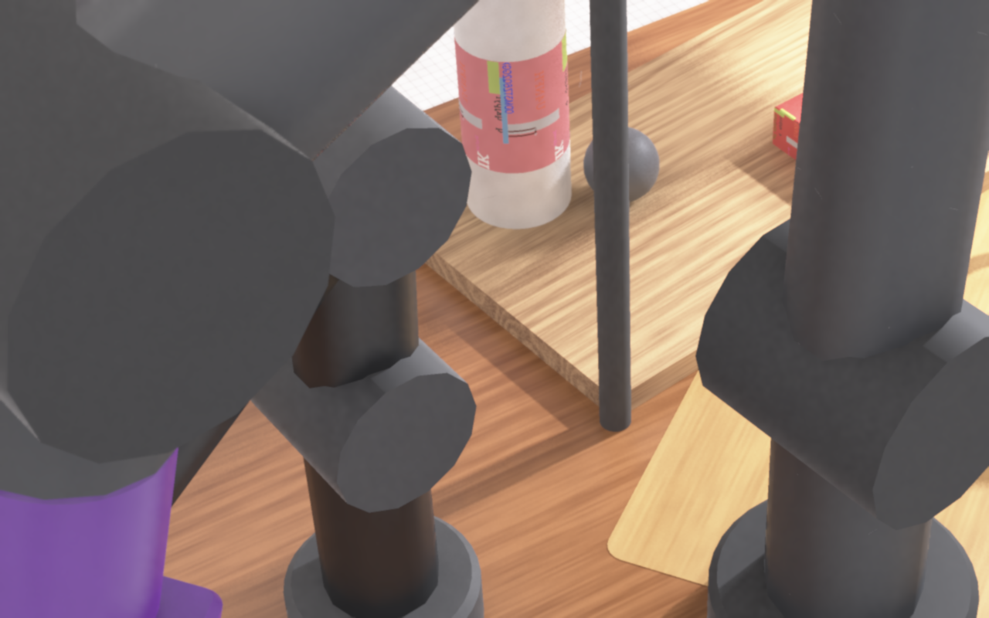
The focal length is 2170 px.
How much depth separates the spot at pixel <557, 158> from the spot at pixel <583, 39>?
It's 164.1 cm farther away.

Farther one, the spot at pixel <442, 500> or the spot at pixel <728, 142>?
Probably the spot at pixel <728, 142>.

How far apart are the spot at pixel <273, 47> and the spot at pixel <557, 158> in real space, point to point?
Estimated: 66.4 cm.

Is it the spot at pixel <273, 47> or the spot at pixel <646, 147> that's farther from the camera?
My answer is the spot at pixel <646, 147>.

